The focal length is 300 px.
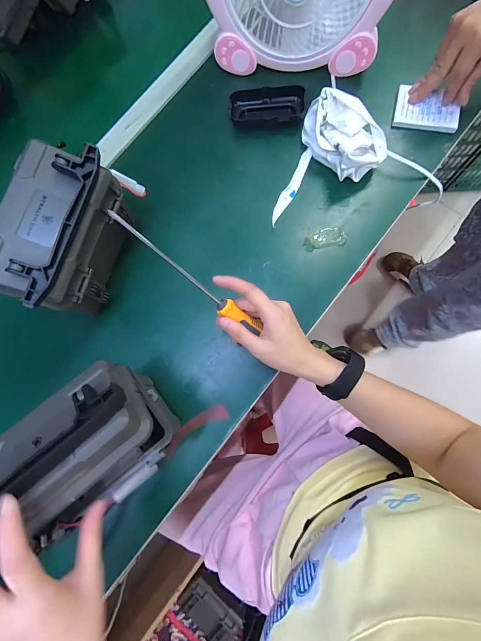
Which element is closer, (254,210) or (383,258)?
(254,210)

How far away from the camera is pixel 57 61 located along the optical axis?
55.3 centimetres

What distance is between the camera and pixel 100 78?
1.973ft

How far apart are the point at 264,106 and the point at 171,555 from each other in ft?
3.608

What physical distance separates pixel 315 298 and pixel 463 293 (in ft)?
1.295

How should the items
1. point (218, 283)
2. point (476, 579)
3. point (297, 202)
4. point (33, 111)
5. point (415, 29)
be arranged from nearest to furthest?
1. point (476, 579)
2. point (218, 283)
3. point (297, 202)
4. point (415, 29)
5. point (33, 111)

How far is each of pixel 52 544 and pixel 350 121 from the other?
23.41 inches

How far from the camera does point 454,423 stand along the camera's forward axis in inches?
13.54

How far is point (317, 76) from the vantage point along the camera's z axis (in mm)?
453

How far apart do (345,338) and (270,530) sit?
2.443 feet

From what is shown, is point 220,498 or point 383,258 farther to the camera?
point 383,258

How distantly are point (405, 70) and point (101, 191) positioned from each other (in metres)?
0.498

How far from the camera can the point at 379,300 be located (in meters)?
1.058

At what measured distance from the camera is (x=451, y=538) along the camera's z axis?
0.191 meters

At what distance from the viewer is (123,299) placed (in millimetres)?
419

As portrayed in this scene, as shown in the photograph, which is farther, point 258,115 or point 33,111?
point 33,111

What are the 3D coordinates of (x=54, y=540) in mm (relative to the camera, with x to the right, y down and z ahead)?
(-182, 215, 290)

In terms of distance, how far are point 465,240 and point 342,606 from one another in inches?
32.34

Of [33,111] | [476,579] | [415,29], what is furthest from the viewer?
[33,111]

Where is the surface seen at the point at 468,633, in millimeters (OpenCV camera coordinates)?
(115, 159, 150)

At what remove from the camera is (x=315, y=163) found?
43.5cm

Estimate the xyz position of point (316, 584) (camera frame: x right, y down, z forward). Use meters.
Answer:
(0.060, 0.209, 0.234)

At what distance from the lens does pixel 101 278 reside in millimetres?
406
